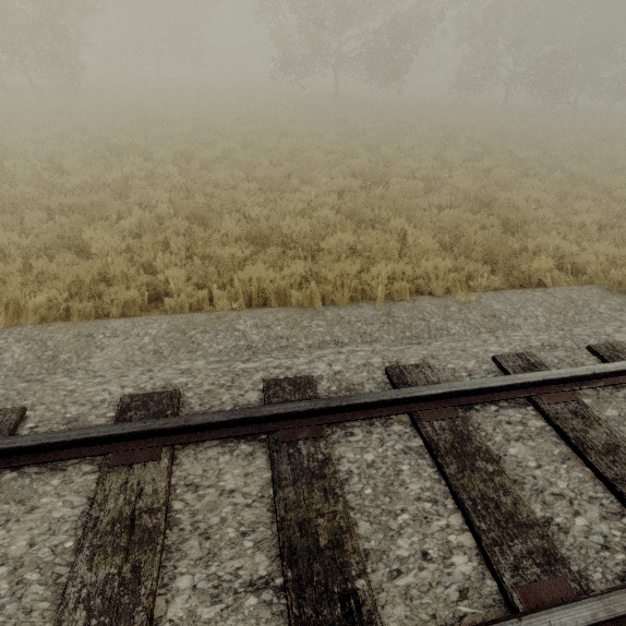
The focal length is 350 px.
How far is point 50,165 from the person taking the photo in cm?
940

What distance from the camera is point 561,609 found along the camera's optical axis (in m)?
1.91

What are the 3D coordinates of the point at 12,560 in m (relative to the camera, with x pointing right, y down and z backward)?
(-1.79, 1.47, -2.09)

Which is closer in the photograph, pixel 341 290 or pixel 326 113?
pixel 341 290

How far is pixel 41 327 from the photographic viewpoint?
13.1ft

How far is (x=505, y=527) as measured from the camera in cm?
239

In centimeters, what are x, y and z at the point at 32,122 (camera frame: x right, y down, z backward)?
(-1045, -709, -1256)

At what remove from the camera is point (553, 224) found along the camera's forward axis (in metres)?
8.31

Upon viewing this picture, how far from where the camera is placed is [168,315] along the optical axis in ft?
15.2

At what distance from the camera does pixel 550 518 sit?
2.52 meters

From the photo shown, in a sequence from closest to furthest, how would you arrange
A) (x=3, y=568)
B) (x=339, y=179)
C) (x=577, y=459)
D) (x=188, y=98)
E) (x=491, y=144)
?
(x=3, y=568), (x=577, y=459), (x=339, y=179), (x=491, y=144), (x=188, y=98)

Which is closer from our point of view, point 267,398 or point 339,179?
point 267,398

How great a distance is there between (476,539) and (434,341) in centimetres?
212

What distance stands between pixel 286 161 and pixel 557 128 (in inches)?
790

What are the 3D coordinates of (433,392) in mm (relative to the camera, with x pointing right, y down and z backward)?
(1038, 678, -3060)

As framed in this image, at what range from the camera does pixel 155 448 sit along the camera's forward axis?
264 cm

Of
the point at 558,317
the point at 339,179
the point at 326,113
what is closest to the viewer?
the point at 558,317

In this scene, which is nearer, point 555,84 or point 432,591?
point 432,591

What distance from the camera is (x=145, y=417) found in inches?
113

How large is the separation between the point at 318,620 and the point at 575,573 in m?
1.64

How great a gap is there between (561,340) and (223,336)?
12.9 ft

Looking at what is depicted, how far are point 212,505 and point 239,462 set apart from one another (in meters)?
0.34

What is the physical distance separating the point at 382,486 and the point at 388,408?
2.18 ft
